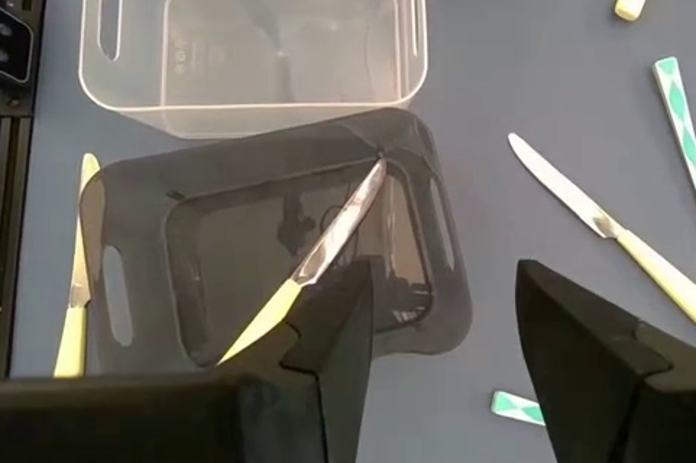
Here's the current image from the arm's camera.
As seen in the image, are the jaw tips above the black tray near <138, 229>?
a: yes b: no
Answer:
b
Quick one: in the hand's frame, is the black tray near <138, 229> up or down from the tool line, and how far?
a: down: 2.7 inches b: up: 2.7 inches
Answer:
a
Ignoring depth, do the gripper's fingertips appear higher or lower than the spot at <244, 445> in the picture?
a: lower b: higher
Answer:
b
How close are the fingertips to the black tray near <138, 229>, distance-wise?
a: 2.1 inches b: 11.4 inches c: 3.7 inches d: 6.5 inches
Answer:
b
